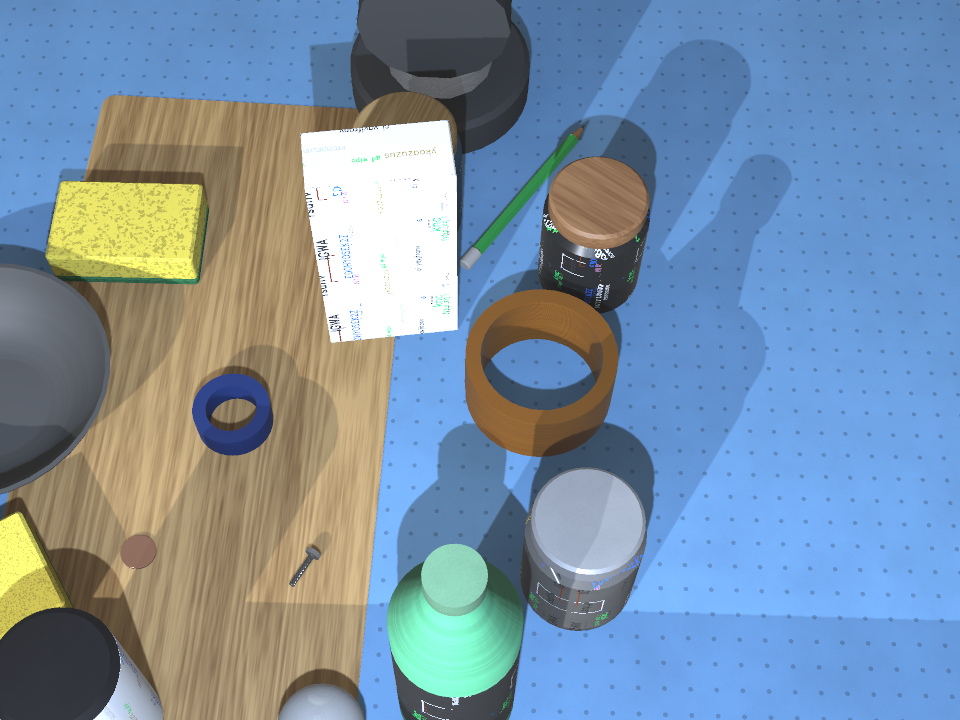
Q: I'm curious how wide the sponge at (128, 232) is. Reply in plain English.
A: The span of the sponge at (128, 232) from edge to edge is 6.8 cm.
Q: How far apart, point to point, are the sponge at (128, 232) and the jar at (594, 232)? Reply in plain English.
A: The sponge at (128, 232) and the jar at (594, 232) sit about 31.1 cm from each other.
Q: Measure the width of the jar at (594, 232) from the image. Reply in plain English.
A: From the image, the width of the jar at (594, 232) is estimated at 6.5 cm.
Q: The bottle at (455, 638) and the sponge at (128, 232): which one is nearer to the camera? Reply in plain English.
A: From the camera's viewpoint, the closer of the bottle at (455, 638) and the sponge at (128, 232) is the bottle.
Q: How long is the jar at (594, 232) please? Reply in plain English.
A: The physical length of the jar at (594, 232) comes to roughly 9.3 cm.
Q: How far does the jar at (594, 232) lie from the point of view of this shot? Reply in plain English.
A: The distance from the camera to the jar at (594, 232) is 84.7 cm.
